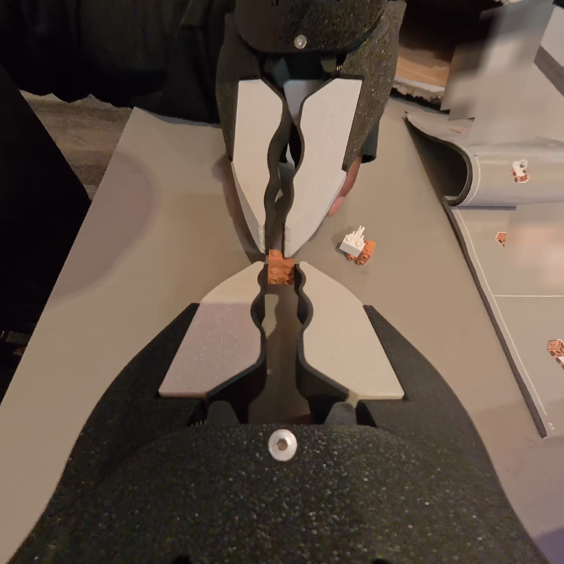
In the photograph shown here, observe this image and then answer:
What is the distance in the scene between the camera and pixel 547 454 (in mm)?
145

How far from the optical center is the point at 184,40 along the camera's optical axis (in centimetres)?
20.3

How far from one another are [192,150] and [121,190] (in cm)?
7.7

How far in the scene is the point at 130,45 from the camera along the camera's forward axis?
0.210 metres

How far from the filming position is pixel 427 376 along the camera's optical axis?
0.069 metres

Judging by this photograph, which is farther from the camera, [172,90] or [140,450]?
[172,90]

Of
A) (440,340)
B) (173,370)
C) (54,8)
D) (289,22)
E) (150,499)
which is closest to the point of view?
(150,499)

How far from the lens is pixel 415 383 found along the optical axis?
2.62 inches

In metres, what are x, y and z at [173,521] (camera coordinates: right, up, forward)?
(-0.018, -0.040, 0.040)

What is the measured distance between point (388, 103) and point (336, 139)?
0.847 ft

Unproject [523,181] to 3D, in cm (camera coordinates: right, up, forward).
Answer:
(20.5, 8.6, 20.1)

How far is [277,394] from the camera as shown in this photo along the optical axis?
0.484 ft

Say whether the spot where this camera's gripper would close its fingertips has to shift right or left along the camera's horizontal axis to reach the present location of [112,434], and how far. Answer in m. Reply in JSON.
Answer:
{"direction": "left", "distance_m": 0.039}

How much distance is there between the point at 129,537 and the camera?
0.038 metres

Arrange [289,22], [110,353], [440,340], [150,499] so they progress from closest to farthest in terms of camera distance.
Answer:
[150,499]
[289,22]
[110,353]
[440,340]

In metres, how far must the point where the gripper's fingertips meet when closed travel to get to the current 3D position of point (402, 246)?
0.123

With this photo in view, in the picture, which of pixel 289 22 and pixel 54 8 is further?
pixel 54 8

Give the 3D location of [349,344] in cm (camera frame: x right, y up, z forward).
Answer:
(2.2, -2.1, 7.8)

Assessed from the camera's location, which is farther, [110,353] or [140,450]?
[110,353]

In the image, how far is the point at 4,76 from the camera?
0.556ft

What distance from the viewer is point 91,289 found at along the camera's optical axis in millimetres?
166

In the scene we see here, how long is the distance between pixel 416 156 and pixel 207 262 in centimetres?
24.8

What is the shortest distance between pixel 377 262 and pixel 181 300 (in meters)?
0.155

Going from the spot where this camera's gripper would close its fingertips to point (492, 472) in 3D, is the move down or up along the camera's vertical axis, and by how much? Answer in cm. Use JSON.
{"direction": "down", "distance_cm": 4.9}

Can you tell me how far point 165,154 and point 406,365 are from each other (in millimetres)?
262

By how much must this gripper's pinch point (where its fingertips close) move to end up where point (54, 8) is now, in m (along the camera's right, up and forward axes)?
(-0.189, 0.218, 0.053)

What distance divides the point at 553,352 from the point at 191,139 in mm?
355
